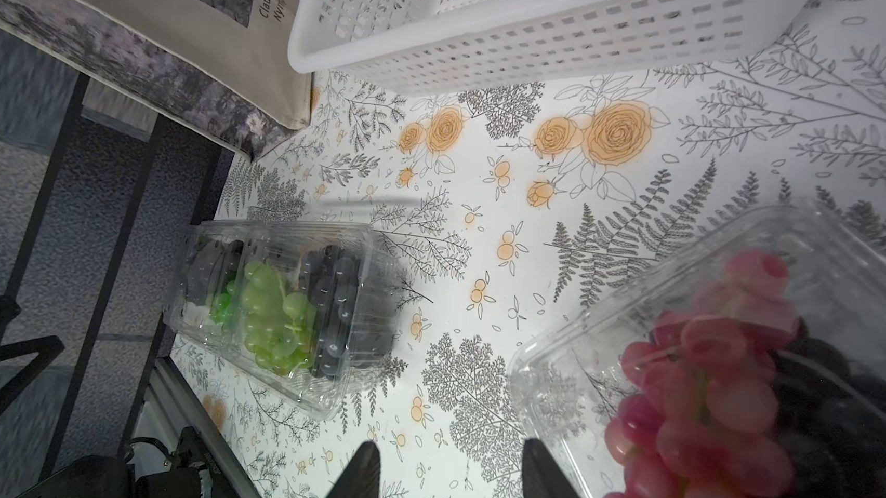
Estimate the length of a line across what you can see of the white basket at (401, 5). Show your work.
Real size ≈ 30.9 cm
Edge pixels: (294, 20), (790, 20)
Apparent size = 790 - 294 = 496 px
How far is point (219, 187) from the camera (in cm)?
63.3
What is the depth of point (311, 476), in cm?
31.8
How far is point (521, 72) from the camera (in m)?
0.240
